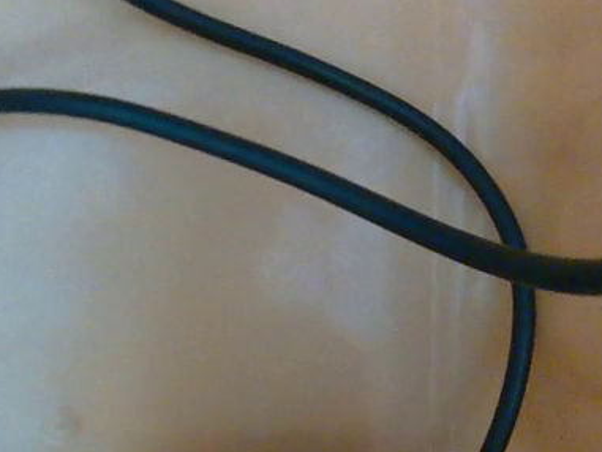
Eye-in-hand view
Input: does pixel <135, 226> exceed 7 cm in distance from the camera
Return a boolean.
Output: true
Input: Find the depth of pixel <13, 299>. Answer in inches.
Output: 3.5 in
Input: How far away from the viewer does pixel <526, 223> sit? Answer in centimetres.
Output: 9.5 cm
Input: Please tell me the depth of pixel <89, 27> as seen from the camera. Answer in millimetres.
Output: 87 mm
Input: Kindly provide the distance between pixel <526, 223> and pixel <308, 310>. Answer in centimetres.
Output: 3.5 cm
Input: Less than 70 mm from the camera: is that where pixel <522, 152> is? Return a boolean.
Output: false
